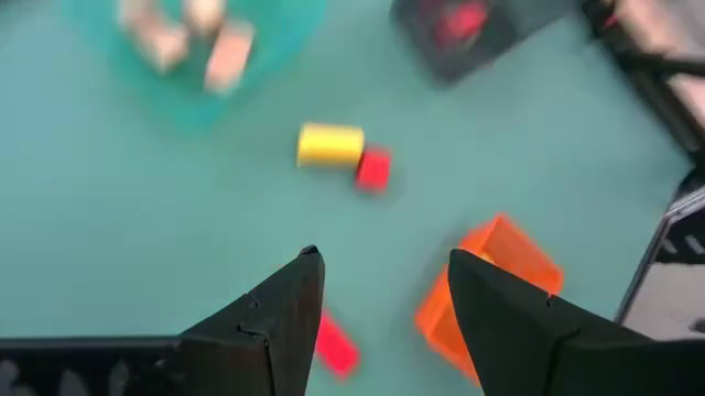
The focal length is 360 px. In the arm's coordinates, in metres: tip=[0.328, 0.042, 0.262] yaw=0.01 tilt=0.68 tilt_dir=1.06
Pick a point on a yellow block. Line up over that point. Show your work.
Yellow block: at (332, 143)
Where the gripper would land: (268, 276)
Error right in the image: about 0.049 m
Error up in the image: about 0.128 m
Image right, in the arm's axes = (cos(yaw), sin(yaw)) = (cos(0.01), sin(0.01)) = (1.000, 0.010)
Image up, in the arm's axes = (-sin(yaw), cos(yaw)) = (-0.010, 1.000)
Move = error right * image right + error up * image up = 0.049 * (1.000, 0.010) + 0.128 * (-0.010, 1.000) = (0.048, 0.128) m
Target = tip + move = (0.328, 0.042) + (0.048, 0.128) = (0.376, 0.170) m
Length of the move = sqrt(0.048^2 + 0.128^2) = 0.137 m
Already lined up (within 0.02 m)? 0.137 >= 0.02, so no
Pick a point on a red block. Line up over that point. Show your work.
Red block: at (338, 353)
Where the gripper would land: (268, 276)
Error right in the image: about 0.067 m
Error up in the image: about -0.073 m
Image right, in the arm's axes = (cos(yaw), sin(yaw)) = (cos(0.01), sin(0.01)) = (1.000, 0.010)
Image up, in the arm's axes = (-sin(yaw), cos(yaw)) = (-0.010, 1.000)
Move = error right * image right + error up * image up = 0.067 * (1.000, 0.010) + (-0.073) * (-0.010, 1.000) = (0.068, -0.072) m
Target = tip + move = (0.328, 0.042) + (0.068, -0.072) = (0.396, -0.030) m
Length of the move = sqrt(0.068^2 + (-0.072)^2) = 0.099 m
Already lined up (within 0.02 m)? 0.099 >= 0.02, so no
